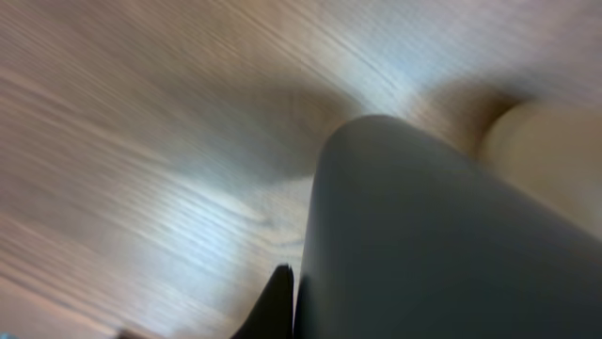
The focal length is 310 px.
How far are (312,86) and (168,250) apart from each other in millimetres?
202

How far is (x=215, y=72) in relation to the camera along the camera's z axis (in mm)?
237

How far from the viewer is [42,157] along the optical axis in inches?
10.04

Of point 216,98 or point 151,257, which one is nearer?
point 216,98

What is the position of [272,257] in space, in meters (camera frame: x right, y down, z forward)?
(-0.029, 0.084, 0.295)

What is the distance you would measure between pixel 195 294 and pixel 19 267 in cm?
16.7

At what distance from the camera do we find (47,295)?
30.2 cm

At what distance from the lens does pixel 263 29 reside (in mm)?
228

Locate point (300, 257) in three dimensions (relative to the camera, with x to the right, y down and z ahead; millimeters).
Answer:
(-2, 84, 297)

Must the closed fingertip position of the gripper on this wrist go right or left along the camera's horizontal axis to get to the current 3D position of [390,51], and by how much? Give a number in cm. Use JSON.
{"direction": "right", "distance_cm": 6.9}

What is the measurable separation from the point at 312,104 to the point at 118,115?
0.158m

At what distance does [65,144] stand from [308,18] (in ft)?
0.733

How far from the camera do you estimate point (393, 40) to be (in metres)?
0.233

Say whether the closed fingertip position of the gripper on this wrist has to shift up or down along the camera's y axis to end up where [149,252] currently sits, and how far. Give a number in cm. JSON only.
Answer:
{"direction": "down", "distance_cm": 4.4}

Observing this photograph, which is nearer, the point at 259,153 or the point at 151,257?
the point at 259,153

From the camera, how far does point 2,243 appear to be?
0.281m

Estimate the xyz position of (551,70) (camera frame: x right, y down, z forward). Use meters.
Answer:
(0.201, -0.081, 0.244)

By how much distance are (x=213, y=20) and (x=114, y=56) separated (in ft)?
0.269

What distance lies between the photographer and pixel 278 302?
0.227ft

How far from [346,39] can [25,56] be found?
24.3 cm

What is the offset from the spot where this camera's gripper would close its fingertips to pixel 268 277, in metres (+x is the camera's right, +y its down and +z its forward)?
(-0.033, 0.072, 0.208)

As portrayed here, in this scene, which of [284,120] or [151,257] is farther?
[151,257]

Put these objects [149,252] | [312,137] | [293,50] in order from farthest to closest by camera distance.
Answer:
[149,252]
[312,137]
[293,50]

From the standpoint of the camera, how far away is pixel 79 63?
0.231 m

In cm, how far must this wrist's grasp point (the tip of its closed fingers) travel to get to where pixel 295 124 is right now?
17.3

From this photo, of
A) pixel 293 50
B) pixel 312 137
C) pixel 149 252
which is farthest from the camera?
pixel 149 252

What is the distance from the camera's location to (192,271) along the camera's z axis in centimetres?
29.8
